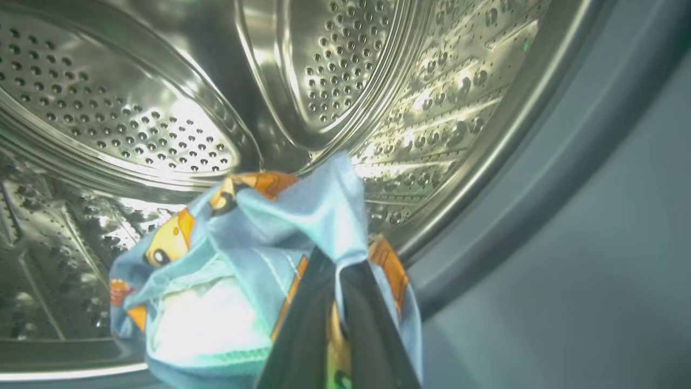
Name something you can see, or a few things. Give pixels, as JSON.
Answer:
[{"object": "drum", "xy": [135, 107]}]

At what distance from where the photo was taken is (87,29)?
229mm

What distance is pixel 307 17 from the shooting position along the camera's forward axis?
0.899ft
